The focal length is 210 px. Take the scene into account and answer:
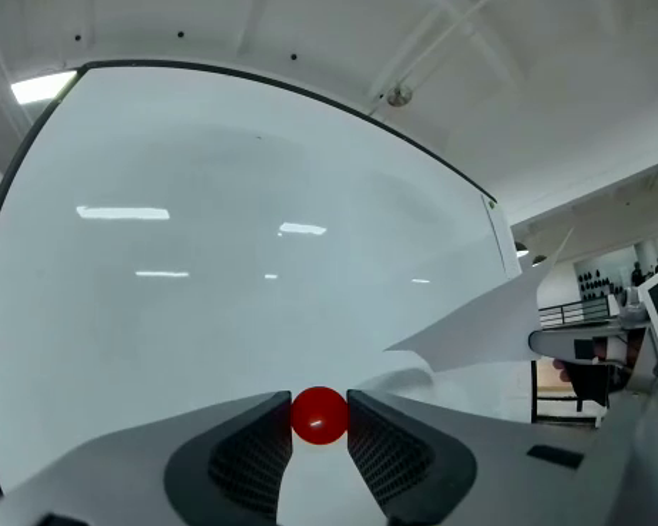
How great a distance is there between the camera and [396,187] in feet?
1.186

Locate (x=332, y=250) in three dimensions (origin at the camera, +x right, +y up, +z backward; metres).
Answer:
(0.004, 0.015, -0.251)

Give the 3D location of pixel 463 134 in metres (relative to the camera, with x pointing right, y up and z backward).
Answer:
(1.774, 1.742, -2.411)

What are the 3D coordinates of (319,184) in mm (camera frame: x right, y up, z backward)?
(-12, 102, -274)

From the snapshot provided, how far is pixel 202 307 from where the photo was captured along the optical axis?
166 millimetres

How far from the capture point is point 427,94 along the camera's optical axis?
1968mm

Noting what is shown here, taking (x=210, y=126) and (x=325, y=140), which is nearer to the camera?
(x=210, y=126)

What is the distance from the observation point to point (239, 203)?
0.213 meters

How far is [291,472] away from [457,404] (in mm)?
290

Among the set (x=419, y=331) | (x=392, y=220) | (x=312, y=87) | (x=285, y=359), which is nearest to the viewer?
(x=285, y=359)

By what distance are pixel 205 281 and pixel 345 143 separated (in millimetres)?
297

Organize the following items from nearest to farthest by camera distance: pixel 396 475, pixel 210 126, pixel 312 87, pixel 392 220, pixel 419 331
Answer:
pixel 396 475
pixel 210 126
pixel 419 331
pixel 392 220
pixel 312 87

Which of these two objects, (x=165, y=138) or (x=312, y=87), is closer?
(x=165, y=138)

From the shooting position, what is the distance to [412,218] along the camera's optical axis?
0.354 meters

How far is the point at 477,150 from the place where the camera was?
2.376 meters

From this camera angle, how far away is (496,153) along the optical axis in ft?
7.245

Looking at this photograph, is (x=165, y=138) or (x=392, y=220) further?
(x=392, y=220)

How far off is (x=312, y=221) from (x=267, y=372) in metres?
0.169

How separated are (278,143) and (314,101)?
14.8cm

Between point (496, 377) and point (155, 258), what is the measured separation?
2.049ft

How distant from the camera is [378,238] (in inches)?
11.61

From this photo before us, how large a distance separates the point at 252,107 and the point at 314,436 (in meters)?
0.372

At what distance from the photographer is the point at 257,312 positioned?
0.614 ft
